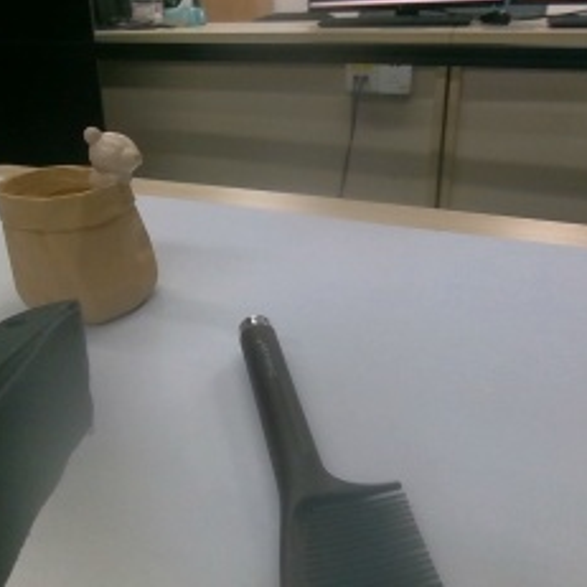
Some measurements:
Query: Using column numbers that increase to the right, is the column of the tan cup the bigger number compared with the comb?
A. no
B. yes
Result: A
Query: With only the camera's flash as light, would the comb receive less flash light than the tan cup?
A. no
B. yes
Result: A
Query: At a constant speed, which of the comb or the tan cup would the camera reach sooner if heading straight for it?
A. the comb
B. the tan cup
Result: A
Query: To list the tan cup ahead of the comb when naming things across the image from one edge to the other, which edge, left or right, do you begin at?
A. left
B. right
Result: A
